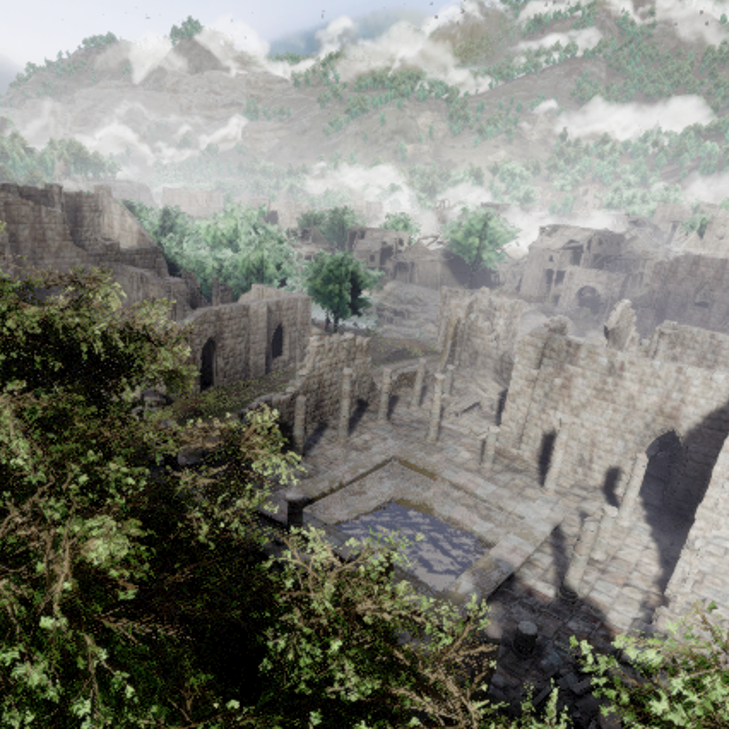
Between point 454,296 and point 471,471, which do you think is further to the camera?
point 454,296

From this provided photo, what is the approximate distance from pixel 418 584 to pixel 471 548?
410cm

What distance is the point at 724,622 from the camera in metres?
18.4

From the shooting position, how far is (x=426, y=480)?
87.6ft

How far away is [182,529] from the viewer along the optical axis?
9.08m

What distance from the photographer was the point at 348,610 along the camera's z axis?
6784 millimetres

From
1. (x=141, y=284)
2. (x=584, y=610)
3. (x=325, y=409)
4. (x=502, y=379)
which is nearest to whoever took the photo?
(x=584, y=610)

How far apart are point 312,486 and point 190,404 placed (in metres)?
16.3

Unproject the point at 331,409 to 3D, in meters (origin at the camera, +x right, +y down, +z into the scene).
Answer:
(-1.99, 2.78, 32.25)

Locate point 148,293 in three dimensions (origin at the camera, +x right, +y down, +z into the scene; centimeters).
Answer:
(-1926, -609, 4982)

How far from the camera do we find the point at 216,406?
36989 millimetres

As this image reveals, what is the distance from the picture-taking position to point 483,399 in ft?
124

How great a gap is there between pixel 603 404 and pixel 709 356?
10.1 m

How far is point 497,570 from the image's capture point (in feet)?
64.0

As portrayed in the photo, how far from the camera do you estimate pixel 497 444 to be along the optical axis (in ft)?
100

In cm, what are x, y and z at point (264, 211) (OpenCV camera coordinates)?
(-1166, -1747, 6610)

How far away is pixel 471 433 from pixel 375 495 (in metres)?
9.20

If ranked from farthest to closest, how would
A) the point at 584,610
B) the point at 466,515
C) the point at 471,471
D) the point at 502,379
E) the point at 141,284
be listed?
the point at 141,284, the point at 502,379, the point at 471,471, the point at 466,515, the point at 584,610

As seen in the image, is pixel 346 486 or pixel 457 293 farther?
pixel 457 293

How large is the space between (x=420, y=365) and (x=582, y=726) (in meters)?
22.7

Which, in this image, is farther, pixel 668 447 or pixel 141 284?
pixel 141 284

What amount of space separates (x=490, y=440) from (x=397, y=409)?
8.30 m

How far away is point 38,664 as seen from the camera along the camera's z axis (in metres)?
2.89
